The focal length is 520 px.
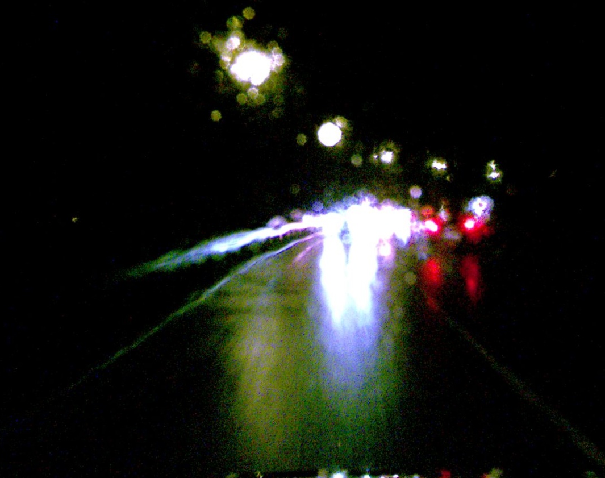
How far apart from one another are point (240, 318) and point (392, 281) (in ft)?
14.0

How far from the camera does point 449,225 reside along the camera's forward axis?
15817 mm

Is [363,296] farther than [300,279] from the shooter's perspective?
No

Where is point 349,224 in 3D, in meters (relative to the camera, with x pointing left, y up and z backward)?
(-2.54, 0.81, -27.92)

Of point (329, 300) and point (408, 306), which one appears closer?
point (408, 306)

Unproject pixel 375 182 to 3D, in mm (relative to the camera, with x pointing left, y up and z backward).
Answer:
(-9328, 7252, -65594)

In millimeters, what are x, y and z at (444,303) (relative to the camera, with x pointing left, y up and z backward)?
(-2367, -1074, -8582)

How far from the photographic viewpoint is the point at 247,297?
9861mm

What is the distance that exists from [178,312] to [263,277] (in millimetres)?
4135

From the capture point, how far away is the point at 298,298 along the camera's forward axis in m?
9.53

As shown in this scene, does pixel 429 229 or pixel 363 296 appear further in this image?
pixel 429 229

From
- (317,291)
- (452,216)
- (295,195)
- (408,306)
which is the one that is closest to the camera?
(408,306)

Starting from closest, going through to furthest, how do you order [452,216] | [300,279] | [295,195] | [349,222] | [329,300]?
[329,300], [300,279], [452,216], [349,222], [295,195]

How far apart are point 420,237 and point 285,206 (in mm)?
42786

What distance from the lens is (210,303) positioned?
936 centimetres

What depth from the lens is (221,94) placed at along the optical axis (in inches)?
691

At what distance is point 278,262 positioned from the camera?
15.6 meters

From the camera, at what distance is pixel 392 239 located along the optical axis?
23939mm

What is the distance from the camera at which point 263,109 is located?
19.8m

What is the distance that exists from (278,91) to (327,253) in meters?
6.43

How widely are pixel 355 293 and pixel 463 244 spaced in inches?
280

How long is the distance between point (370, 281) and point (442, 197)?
577cm

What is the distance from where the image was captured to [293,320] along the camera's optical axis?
7.66m
